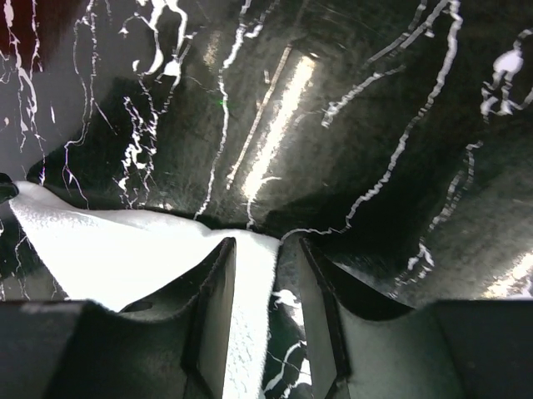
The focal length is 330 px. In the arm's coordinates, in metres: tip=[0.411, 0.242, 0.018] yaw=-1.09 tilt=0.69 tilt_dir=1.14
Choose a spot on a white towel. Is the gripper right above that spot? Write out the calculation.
White towel: at (98, 253)
Where the gripper would land: (275, 236)
Error right in the image ≈ -0.127 m
Error up in the image ≈ -0.035 m
Image right, in the arm's axes = (cos(yaw), sin(yaw)) = (cos(-1.09), sin(-1.09)) = (0.462, -0.887)
Image up, in the arm's axes = (-sin(yaw), cos(yaw)) = (0.887, 0.462)
Move = error right * image right + error up * image up = -0.127 * (0.462, -0.887) + (-0.035) * (0.887, 0.462) = (-0.090, 0.096) m
Goal = tip + move = (0.411, 0.242) + (-0.090, 0.096) = (0.321, 0.338) m
Length of the move = sqrt((-0.090)^2 + 0.096^2) = 0.132 m
Lined up (within 0.02 m)? 0.132 >= 0.02, so no
